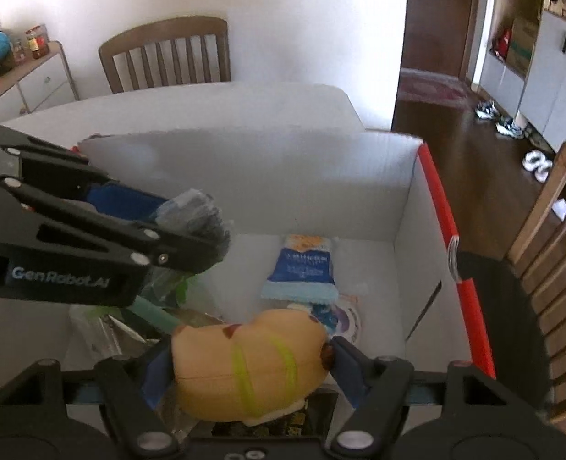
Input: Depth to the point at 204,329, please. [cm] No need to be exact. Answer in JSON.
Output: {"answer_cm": 12}
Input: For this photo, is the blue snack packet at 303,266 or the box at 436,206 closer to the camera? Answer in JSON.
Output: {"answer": "box"}
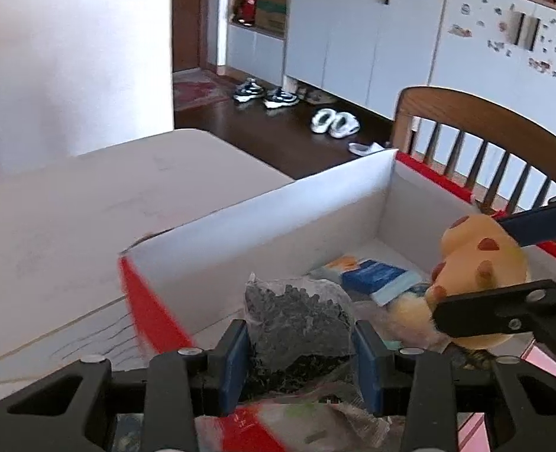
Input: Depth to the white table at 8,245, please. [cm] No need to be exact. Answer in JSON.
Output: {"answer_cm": 42}
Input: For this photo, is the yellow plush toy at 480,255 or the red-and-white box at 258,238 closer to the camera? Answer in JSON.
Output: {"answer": "yellow plush toy"}
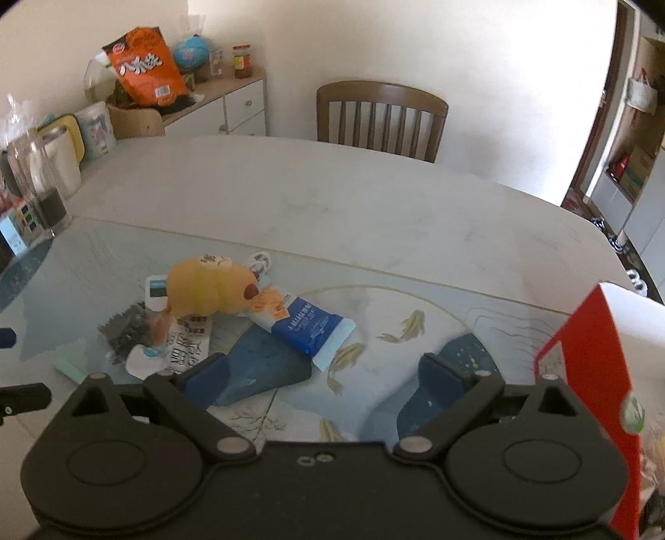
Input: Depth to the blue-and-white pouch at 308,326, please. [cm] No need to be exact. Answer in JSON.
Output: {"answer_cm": 25}
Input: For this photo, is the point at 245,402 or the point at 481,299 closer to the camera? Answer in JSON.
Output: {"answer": "point at 245,402"}
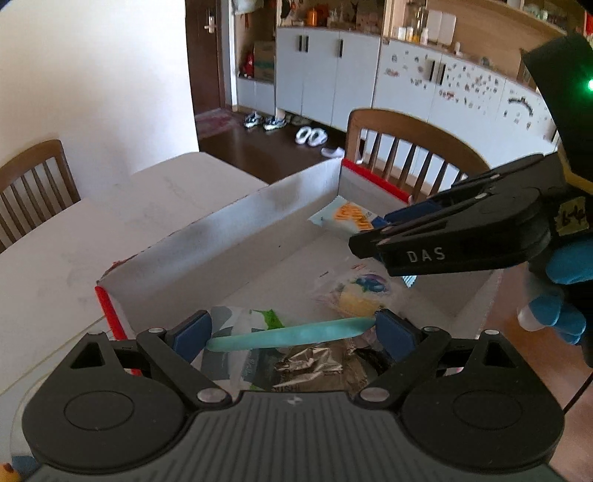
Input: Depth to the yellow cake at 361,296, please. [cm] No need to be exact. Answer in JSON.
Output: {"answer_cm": 25}
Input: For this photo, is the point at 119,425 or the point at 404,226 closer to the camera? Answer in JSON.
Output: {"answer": "point at 119,425"}
